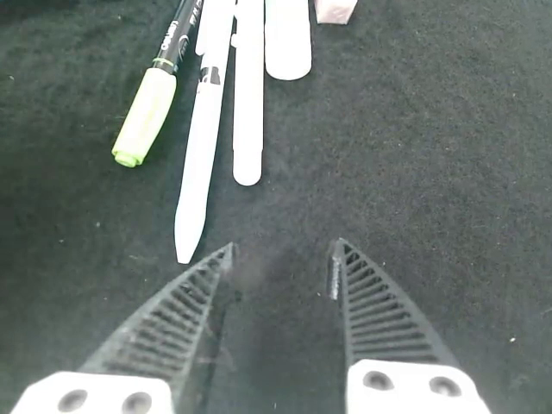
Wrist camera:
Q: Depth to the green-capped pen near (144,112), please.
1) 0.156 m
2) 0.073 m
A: 1)
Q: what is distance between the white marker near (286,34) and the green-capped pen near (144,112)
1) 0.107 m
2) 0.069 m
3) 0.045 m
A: 2)
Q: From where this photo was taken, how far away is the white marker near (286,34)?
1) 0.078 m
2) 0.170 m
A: 2)
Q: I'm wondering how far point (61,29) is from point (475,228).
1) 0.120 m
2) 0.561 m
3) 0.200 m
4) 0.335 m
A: 3)
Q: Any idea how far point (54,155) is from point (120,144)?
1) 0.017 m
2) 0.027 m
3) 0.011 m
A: 2)
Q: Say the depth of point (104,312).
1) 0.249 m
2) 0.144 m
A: 2)
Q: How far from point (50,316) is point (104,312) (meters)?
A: 0.018 m
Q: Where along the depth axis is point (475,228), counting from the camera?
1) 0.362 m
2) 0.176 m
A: 2)
